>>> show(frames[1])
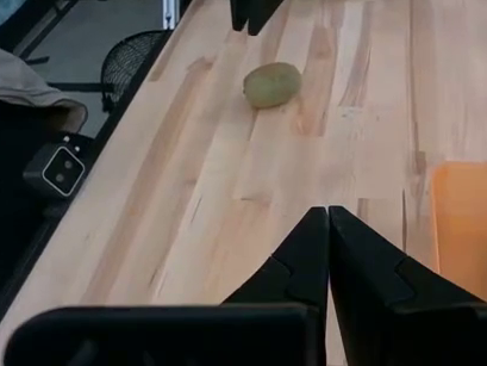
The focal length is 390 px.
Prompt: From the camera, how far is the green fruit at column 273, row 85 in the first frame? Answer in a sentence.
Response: The photo places the green fruit at column 273, row 85 in the first frame at a depth of 18.5 inches.

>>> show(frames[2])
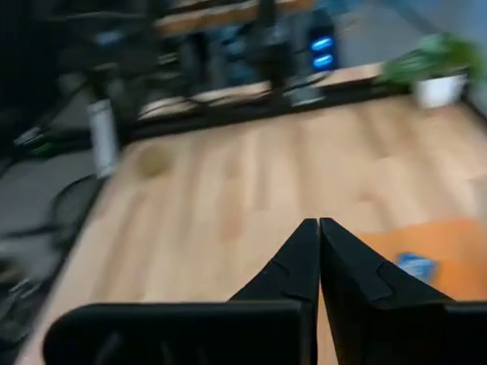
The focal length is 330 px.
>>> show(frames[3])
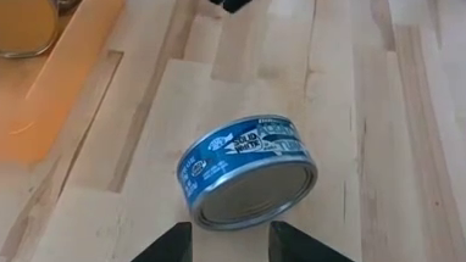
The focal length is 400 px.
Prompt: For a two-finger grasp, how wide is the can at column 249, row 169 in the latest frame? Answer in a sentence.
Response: Width-wise, the can at column 249, row 169 in the latest frame comes in at 2.9 inches.

